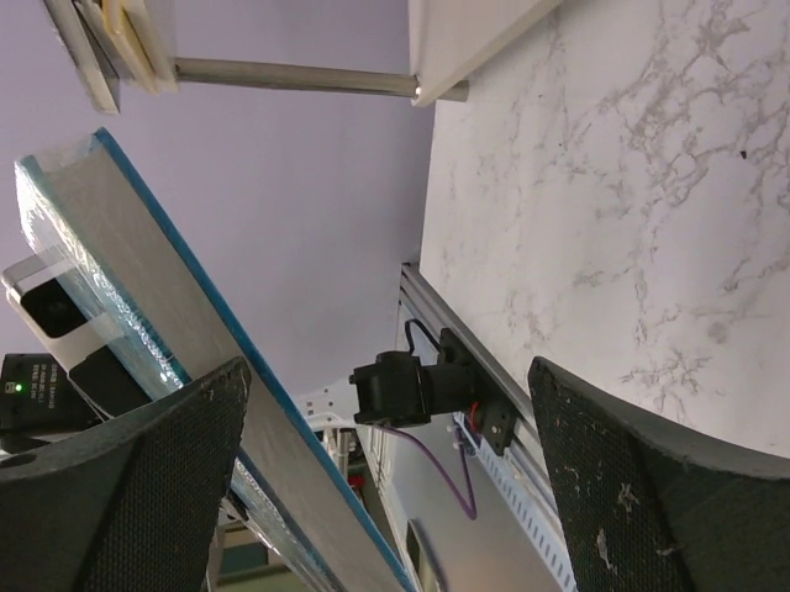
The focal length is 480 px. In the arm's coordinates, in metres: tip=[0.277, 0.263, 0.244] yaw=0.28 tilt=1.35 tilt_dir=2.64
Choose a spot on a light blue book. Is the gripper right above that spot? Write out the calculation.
Light blue book: at (89, 212)
Where the gripper would land: right of the picture
Offset right in the picture ≈ 0.001 m
Offset up in the picture ≈ 0.046 m
Picture right, in the arm's axes = (cos(yaw), sin(yaw)) = (cos(0.28), sin(0.28)) = (0.961, 0.276)
Picture up, in the arm's axes = (-sin(yaw), cos(yaw)) = (-0.276, 0.961)
Move = offset right × picture right + offset up × picture up = 0.001 × (0.961, 0.276) + 0.046 × (-0.276, 0.961) = (-0.012, 0.044) m
Target = tip + move = (0.277, 0.263) + (-0.012, 0.044) = (0.265, 0.307) m
Distance to move = √((-0.012)² + 0.044²) = 0.046 m
Lined up (within 0.02 m)? 0.046 ≥ 0.02, so no
